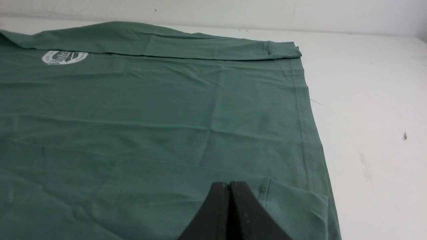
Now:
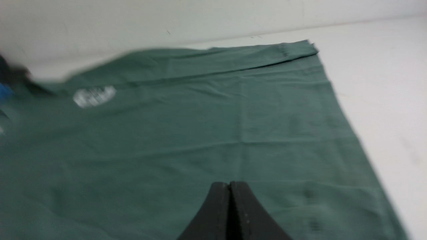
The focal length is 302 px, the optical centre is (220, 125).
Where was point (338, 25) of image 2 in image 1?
[325, 36]
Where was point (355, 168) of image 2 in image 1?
[311, 174]
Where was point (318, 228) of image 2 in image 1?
hidden
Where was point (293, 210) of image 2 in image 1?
hidden
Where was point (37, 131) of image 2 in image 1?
out of view
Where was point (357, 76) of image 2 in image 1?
[332, 88]
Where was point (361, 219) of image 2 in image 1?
[306, 222]
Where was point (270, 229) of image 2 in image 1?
on the gripper
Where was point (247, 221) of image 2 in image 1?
on the gripper
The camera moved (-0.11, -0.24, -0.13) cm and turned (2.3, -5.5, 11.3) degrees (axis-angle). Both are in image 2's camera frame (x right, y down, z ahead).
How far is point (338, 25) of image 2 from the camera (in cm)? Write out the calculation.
Same point in image 1: (325, 36)
Lens distortion: small
Without the rotation = (325, 36) rotated by (-2.3, 5.5, -11.3) degrees = (338, 24)
Shift in y = 24 − 25 = -1 px, too small to triangulate
Estimated depth ≈ 70.1 cm
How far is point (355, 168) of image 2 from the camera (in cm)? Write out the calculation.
Same point in image 1: (311, 174)
Lens distortion: small
Without the rotation = (311, 174) rotated by (-2.3, 5.5, -11.3) degrees = (354, 166)
Shift in y = 166 − 168 = -2 px, too small to triangulate
Estimated depth ≈ 31.4 cm
